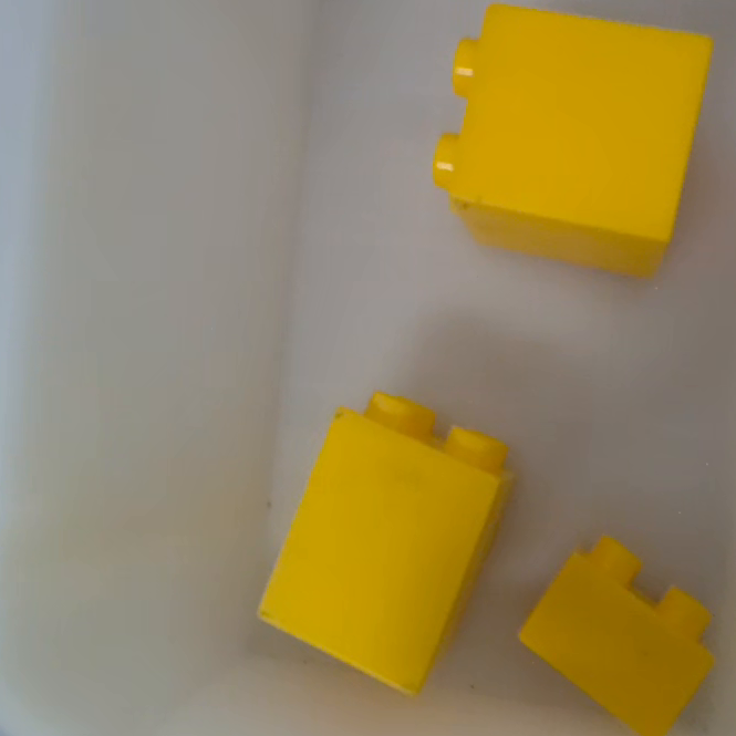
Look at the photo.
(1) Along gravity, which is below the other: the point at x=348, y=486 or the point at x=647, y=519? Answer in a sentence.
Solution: Of the point at x=348, y=486 and the point at x=647, y=519, the point at x=647, y=519 is lower.
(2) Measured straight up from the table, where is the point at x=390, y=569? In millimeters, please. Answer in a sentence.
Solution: Measured up from the table, the point at x=390, y=569 is at 36 mm.
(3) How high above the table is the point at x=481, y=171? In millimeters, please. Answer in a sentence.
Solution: The point at x=481, y=171 is 35 mm above the table.
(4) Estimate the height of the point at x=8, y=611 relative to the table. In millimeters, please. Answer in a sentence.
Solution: The point at x=8, y=611 is 75 mm above the table.
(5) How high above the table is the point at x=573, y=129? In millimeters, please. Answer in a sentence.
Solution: Measured up from the table, the point at x=573, y=129 is at 34 mm.
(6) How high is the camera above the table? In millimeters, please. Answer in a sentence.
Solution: The camera is 161 mm above the table.
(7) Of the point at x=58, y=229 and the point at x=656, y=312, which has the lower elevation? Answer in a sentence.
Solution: The one that's lower is the point at x=656, y=312.
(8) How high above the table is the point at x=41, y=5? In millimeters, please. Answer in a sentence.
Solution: The point at x=41, y=5 is 76 mm above the table.
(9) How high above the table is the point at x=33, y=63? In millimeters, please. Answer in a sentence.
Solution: The point at x=33, y=63 is 77 mm above the table.
